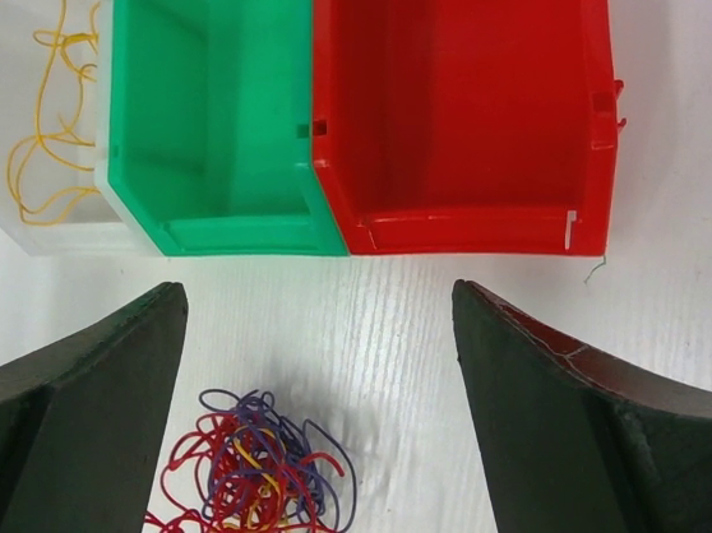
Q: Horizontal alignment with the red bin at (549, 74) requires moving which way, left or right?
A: For the red bin at (549, 74), it's right.
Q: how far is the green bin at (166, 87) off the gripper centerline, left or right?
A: Looks like 9.0 cm to the left.
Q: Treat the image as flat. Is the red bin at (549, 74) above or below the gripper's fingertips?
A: In the image, the red bin at (549, 74) is above the gripper's fingertips.
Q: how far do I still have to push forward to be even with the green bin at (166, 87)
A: 18.8 cm along the approach axis.
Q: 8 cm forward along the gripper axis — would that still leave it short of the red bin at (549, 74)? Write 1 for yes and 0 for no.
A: 1
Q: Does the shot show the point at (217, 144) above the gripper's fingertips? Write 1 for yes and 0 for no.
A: 1.
